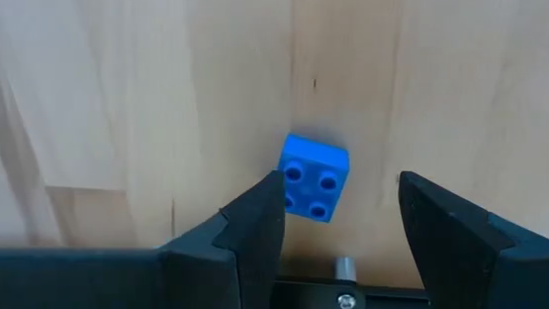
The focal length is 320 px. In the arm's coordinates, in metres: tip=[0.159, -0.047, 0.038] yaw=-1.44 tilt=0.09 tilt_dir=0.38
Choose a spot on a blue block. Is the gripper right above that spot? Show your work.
Blue block: at (314, 161)
Spot straight below the gripper: (336, 160)
Error right in the picture ≈ -0.009 m
Error up in the picture ≈ 0.000 m
Picture right, in the arm's axes = (cos(yaw), sin(yaw)) = (cos(-1.44), sin(-1.44)) = (0.130, -0.991)
Picture up, in the arm's axes = (-sin(yaw), cos(yaw)) = (0.991, 0.130)
Move = error right · picture right + error up · picture up = -0.009 · (0.130, -0.991) + 0.000 · (0.991, 0.130) = (-0.001, 0.009) m
Goal = tip + move = (0.159, -0.047) + (-0.001, 0.009) = (0.158, -0.038) m
Distance to move = √((-0.001)² + 0.009²) = 0.009 m
Lined up (within 0.02 m)? 0.009 < 0.02, so yes
